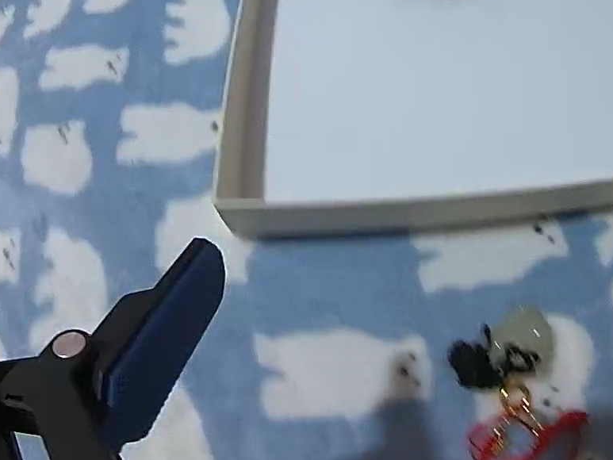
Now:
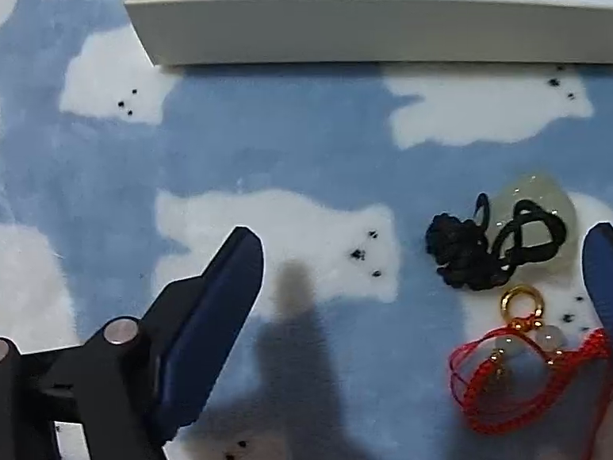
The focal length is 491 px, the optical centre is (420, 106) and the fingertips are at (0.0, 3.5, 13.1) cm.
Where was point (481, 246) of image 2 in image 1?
[485, 362]
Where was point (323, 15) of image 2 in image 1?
[368, 209]
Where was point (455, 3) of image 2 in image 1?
[465, 196]
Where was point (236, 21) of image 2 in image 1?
[300, 215]
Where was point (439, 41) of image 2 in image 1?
[452, 215]
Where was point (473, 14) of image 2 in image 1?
[478, 199]
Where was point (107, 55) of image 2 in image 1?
[190, 222]
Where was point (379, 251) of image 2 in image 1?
[417, 367]
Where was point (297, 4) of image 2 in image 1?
[349, 206]
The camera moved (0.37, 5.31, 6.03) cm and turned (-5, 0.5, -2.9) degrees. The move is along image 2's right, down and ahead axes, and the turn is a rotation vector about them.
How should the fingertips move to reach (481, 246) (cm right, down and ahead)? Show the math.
Same point in image 1: (485, 362)
Lens distortion: too large to triangulate
Estimated depth ≈ 13.0 cm
Right of the camera = (x - centre x) * depth / focal length = (481 - 420) * 13.0 / 491 = 1.6 cm
Down from the camera = (y - centre y) * depth / focal length = (246 - 106) * 13.0 / 491 = 3.7 cm
From the fingertips = (right, down, depth) - fingertips = (1.6, 3.7, 13.0) - (0.0, 3.5, 13.1) = (1.6, 0.2, -0.1) cm
Is that point where the fingertips would close? yes
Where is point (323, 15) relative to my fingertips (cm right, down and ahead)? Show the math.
Same point in image 1: (368, 209)
Lens distortion: small
Without the rotation = (368, 209) rotated by (5, -0.5, 2.9) degrees = (360, 162)
Parallax in y = 162 - 15 = 147 px
Pixels from centre = 162 - 106 = 56 px
Depth = (focal length * move down - pixels from centre * move ahead) / parallax = (491 * 5.31 - 56 * 6.03) / 147 = (2607.21 - 337.68) / 147 = 2269.53 / 147 = 15.4 cm
Right of the camera = (x - centre x) * depth / focal length = (323 - 420) * 15.4 / 491 = -3.0 cm
Down from the camera = (y - centre y) * depth / focal length = (15 - 106) * 15.4 / 491 = -2.9 cm
From the fingertips = (right, down, depth) - fingertips = (-3.0, -2.9, 15.4) - (0.0, 3.5, 13.1) = (-3.0, -6.4, 2.3) cm
Is that point where the fingertips would close? no
